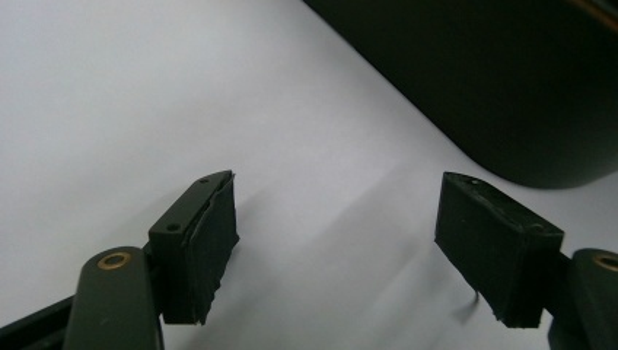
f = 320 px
### In this picture, how far from the camera is the surface at x=137, y=148, in cm?
12.1cm

### What's the depth to the surface at x=328, y=185, in cm?
12.2cm

### Work out how far the surface at x=137, y=148 is from the surface at x=193, y=254. Use cm.
7.4cm

### Can you tell how far the surface at x=193, y=254 is from the camera, in cm?
6.6cm

### What's the camera depth reading for the surface at x=321, y=22, in cm?
15.7cm

